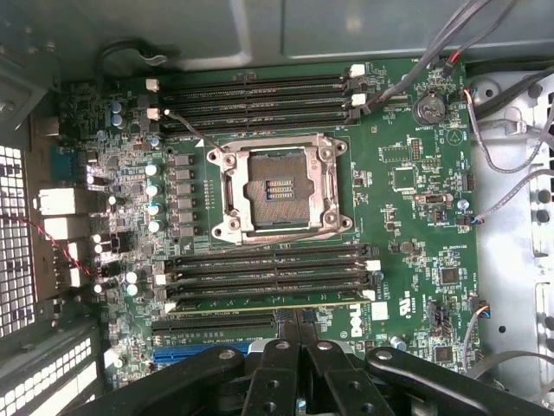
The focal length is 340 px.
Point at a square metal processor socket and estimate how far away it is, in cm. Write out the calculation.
Position in the image: (281, 191)
Opposite edges: (221, 194), (338, 185)
Span in the image = √((338 - 221)² + (194 - 185)²) = 117 px
Actual span ≈ 8.6 cm
Distance from the camera = focal length × actual span / span in the image = 340 × 8.6 / 117 = 25.0 cm
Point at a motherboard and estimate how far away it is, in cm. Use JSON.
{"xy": [407, 217], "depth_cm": 25.6}
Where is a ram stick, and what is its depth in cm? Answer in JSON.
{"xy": [260, 302], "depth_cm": 25.7}
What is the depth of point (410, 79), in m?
0.20
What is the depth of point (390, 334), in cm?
25.8
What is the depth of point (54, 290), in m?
0.24
